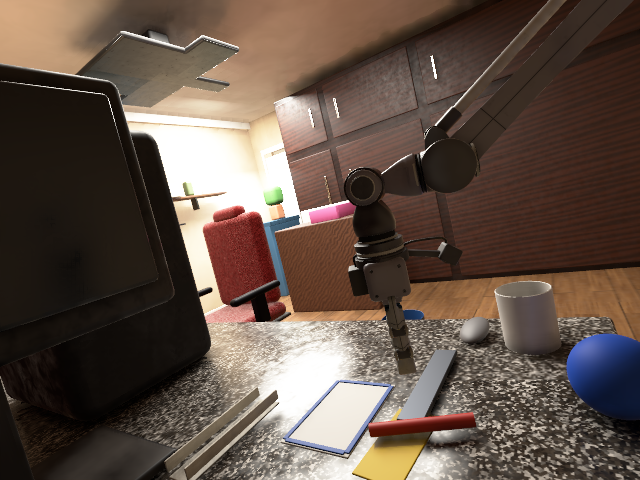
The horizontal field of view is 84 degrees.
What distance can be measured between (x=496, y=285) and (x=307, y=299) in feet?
6.233

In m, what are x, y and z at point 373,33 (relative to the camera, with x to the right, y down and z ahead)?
(0.548, -2.117, 3.653)

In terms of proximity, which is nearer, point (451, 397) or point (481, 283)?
point (451, 397)

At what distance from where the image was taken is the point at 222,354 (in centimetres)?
98.5

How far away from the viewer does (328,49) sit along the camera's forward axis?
12.397 feet

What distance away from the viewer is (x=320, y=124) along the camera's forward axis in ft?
14.053

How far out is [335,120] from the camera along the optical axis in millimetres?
4168

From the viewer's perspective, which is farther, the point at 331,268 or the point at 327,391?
the point at 331,268

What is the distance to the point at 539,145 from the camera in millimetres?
3165

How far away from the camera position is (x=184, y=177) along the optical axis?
471.7cm

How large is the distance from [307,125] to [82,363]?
4.021 m

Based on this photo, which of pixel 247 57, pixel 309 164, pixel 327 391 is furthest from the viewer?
pixel 309 164

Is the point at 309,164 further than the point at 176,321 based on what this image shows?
Yes

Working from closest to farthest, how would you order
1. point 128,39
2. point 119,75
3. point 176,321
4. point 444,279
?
point 176,321 → point 128,39 → point 119,75 → point 444,279

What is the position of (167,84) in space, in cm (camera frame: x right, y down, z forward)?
(-125.4, -127.8, 292.9)

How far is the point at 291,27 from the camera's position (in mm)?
3150

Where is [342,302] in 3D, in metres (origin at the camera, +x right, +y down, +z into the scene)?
(0.232, 0.644, 3.672)

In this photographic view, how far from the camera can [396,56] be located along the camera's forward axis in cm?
365.7

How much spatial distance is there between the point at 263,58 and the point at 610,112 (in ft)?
10.237

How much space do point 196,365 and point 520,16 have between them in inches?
145.37

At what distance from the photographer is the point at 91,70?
7.984ft

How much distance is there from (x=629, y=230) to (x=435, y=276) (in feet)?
5.524

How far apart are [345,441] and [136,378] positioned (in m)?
0.553
